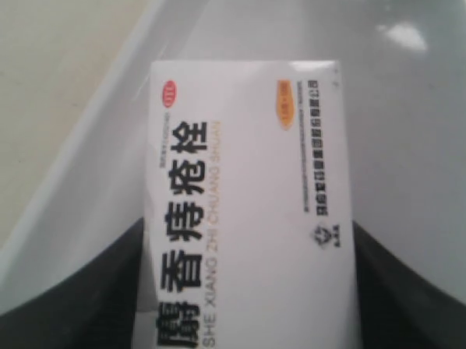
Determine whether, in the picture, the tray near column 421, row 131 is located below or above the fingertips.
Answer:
above
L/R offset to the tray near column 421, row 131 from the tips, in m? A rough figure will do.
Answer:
right 0.06
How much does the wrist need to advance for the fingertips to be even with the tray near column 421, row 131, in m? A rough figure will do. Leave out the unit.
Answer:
0.03
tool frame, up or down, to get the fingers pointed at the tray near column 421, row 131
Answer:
up
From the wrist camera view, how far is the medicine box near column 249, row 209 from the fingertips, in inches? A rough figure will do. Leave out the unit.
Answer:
1
